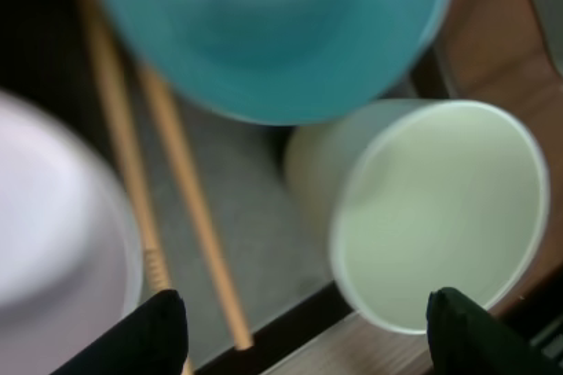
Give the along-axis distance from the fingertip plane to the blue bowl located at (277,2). I'd say 12.5 cm.
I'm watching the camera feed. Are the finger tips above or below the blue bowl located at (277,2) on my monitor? The finger tips appear below the blue bowl located at (277,2) in the image.
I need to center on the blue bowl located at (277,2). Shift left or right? Confirmed: left.
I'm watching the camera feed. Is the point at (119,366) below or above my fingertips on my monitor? The point at (119,366) appears below the fingertips in the photo.
